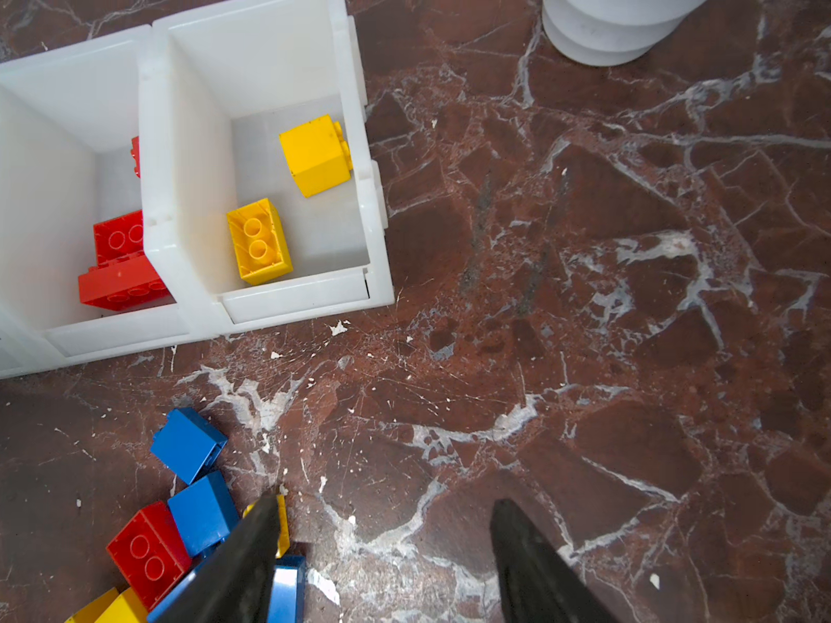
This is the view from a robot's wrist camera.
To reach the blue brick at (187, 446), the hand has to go left.
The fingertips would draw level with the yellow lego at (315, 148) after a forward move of twenty centimetres.
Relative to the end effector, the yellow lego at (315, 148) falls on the left.
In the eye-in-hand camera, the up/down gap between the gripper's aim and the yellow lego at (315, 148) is seven centimetres up.
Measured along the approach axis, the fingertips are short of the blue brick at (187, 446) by twelve centimetres.
